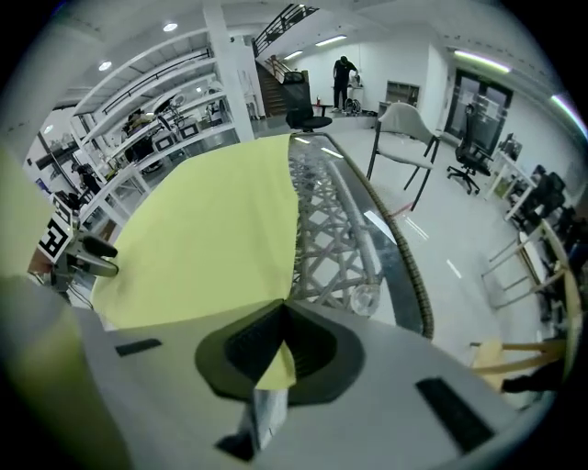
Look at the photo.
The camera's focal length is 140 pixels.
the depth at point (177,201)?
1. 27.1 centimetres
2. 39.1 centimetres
1.
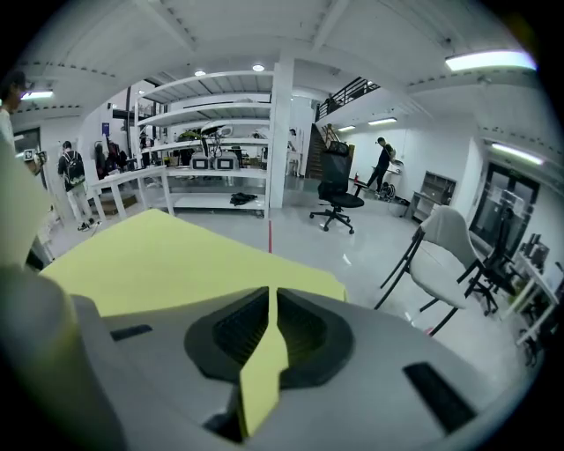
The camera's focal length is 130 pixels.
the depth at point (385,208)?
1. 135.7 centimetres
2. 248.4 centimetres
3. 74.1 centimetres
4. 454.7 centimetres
2.
